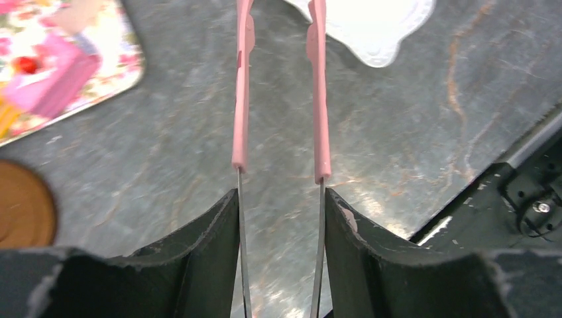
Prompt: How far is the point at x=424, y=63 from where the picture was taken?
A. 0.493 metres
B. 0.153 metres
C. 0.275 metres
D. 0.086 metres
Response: C.

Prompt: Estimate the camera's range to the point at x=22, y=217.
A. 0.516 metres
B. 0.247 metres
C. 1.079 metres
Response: B.

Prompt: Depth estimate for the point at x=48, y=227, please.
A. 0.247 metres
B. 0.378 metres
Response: A.

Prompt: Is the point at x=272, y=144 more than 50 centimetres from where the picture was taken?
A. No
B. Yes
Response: A.

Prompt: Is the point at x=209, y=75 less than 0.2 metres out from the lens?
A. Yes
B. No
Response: B.

